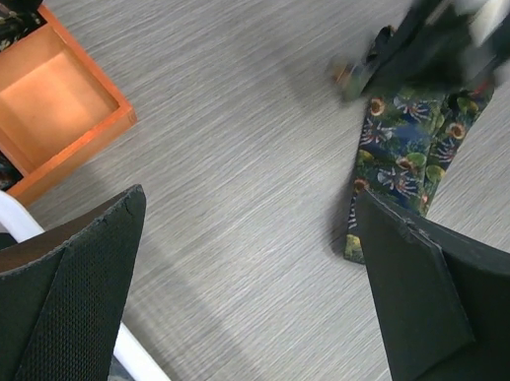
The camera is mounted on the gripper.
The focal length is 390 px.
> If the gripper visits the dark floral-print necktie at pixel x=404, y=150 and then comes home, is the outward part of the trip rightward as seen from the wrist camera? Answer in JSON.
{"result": "yes"}
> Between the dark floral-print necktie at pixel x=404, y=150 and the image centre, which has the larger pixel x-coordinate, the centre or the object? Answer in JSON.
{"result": "the object"}
